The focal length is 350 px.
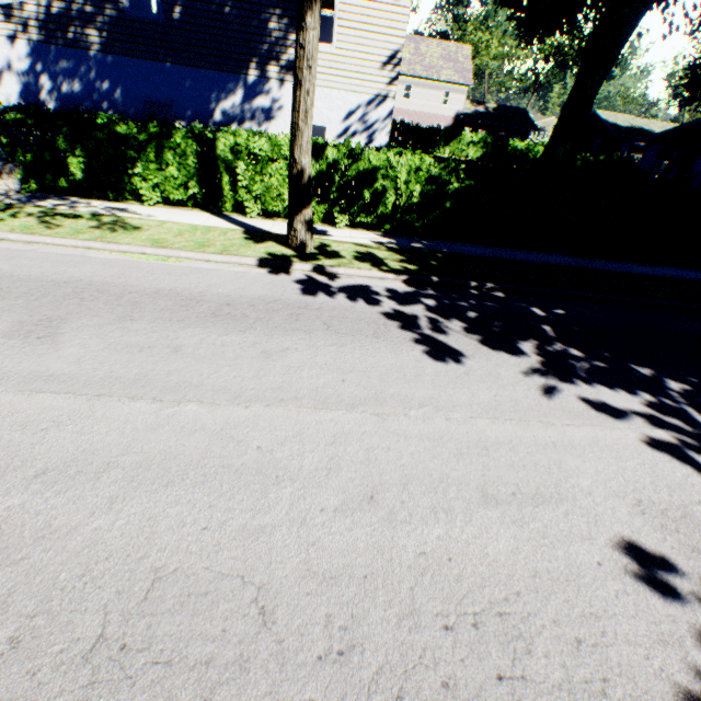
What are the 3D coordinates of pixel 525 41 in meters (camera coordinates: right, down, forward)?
(12.20, -21.60, 24.47)

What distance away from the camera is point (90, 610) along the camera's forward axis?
8.32ft

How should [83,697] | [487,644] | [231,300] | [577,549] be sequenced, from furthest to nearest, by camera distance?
1. [231,300]
2. [577,549]
3. [487,644]
4. [83,697]

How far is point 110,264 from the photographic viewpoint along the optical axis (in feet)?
23.1

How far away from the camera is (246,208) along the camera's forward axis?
10312mm

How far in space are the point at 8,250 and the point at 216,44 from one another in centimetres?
853

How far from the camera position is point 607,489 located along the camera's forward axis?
158 inches

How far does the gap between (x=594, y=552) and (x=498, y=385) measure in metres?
2.45

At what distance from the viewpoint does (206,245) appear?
8156 millimetres

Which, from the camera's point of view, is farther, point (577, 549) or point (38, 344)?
point (38, 344)

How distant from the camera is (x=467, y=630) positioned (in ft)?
8.96

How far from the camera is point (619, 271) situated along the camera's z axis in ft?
35.2

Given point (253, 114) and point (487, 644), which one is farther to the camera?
point (253, 114)

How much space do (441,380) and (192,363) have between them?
3613mm

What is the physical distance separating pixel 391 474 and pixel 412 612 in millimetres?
1256

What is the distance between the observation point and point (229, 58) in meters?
10.8

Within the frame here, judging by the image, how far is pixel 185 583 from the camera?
2.75 metres

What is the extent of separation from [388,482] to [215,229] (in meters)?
8.10

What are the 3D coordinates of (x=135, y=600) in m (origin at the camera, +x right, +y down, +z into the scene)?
(-1.61, 1.87, 2.62)

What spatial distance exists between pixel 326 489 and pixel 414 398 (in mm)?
1883

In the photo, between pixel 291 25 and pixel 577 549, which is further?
pixel 291 25

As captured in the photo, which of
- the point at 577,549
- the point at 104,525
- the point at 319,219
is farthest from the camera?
the point at 319,219

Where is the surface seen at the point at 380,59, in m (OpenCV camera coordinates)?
(0.94, -9.07, 10.94)
